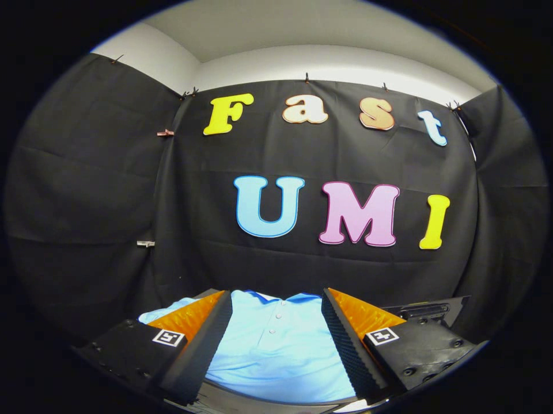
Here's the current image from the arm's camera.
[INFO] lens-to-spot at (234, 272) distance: 34.3 inches
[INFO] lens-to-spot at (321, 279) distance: 31.6 inches
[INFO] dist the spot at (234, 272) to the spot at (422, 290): 40.1 inches
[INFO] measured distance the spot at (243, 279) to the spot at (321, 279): 14.9 inches
